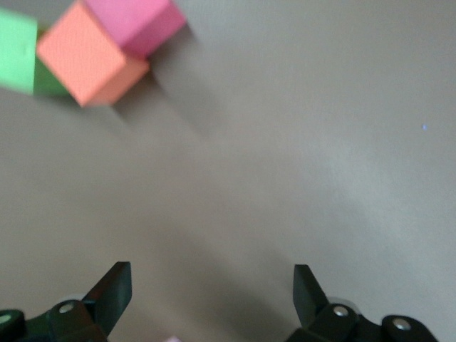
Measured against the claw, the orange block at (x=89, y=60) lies left.
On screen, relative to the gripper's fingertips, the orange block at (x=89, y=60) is higher.
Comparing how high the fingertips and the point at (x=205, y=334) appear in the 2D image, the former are higher.
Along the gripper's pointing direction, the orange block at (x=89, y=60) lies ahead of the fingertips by 0.09 m.
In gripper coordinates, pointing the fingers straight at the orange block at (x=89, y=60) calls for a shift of 0.11 m left and 0.15 m up.
